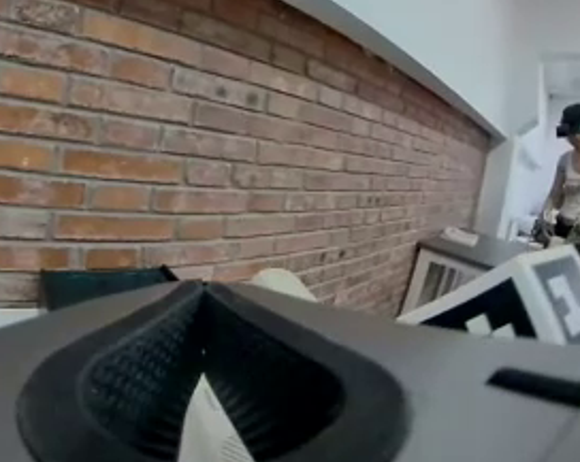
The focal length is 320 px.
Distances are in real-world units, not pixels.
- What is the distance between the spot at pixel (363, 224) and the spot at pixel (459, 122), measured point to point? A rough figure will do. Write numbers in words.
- one hundred eight centimetres
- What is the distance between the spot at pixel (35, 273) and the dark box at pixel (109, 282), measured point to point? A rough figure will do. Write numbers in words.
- thirteen centimetres
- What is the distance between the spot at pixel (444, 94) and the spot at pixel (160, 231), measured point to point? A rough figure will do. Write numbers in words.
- one hundred twenty-six centimetres
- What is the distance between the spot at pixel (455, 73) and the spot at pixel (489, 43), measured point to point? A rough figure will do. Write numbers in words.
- seventy-three centimetres
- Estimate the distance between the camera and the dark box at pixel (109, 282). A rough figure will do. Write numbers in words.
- fifty-four centimetres
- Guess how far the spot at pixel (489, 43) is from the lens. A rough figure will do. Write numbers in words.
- one hundred fifty-six centimetres
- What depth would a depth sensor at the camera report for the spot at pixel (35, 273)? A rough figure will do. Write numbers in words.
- forty-seven centimetres
